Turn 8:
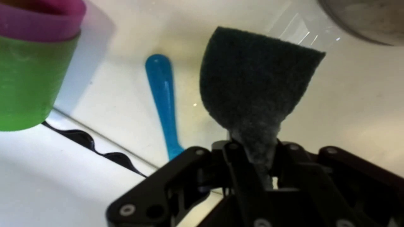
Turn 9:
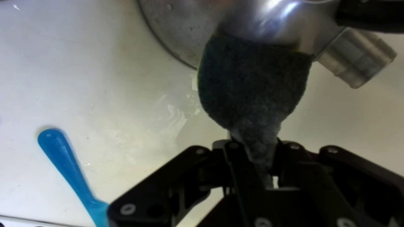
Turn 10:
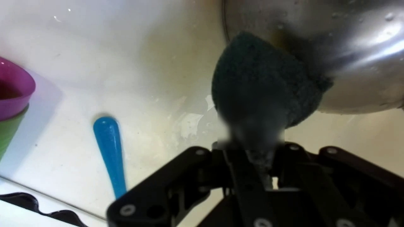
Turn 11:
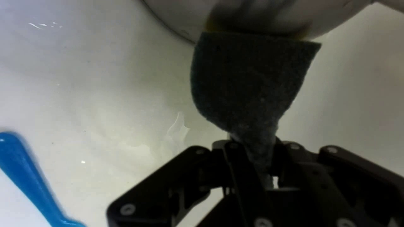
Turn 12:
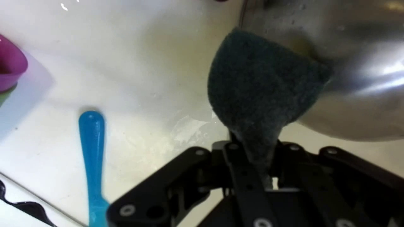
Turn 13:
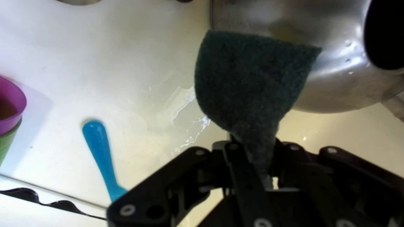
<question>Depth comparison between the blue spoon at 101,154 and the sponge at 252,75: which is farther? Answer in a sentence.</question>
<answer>My answer is the blue spoon.</answer>
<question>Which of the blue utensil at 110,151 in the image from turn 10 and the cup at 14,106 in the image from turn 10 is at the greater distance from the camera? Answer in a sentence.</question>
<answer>That's the blue utensil.</answer>
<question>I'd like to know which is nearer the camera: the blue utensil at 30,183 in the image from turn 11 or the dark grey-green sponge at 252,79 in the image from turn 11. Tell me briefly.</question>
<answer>Should be the dark grey-green sponge.</answer>
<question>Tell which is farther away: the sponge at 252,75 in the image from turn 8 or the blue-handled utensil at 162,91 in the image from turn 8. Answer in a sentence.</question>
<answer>The blue-handled utensil sits farther back.</answer>
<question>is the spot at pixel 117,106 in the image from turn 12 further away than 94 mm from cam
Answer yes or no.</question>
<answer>yes</answer>
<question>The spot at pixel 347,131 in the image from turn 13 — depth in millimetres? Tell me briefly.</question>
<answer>Roughly 344 mm from the viewpoint.</answer>
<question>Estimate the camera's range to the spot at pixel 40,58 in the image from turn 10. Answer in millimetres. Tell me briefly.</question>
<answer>Looks like 194 mm.</answer>
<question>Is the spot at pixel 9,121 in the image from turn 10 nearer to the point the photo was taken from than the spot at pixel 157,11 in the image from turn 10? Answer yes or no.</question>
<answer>yes</answer>
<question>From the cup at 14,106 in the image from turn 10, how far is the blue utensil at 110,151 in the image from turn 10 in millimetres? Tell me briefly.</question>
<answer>Around 92 mm.</answer>
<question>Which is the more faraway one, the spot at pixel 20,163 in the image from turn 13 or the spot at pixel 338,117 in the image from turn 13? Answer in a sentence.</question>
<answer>The spot at pixel 338,117 in the image from turn 13 is deeper.</answer>
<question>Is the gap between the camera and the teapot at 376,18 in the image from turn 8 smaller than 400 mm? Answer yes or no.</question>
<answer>yes</answer>
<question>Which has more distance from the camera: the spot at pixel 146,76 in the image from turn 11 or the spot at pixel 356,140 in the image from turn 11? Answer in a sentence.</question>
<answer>The more distant is the spot at pixel 356,140 in the image from turn 11.</answer>
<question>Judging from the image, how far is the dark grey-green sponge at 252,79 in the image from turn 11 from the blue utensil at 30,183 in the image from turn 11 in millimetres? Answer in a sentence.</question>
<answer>My estimate is 197 mm.</answer>
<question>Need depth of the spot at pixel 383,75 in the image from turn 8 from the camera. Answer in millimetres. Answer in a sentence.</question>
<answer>That's 208 mm.</answer>
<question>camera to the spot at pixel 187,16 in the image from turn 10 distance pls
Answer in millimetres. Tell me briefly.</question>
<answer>Depth: 210 mm.</answer>
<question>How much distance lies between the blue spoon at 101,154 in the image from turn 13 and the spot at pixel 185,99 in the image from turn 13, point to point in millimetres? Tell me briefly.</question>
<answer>114 mm or so.</answer>
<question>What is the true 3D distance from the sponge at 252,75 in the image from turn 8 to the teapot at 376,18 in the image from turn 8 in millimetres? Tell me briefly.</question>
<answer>Around 135 mm, point to point.</answer>
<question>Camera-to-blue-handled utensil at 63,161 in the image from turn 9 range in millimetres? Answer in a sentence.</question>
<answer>I'd say 233 mm.</answer>
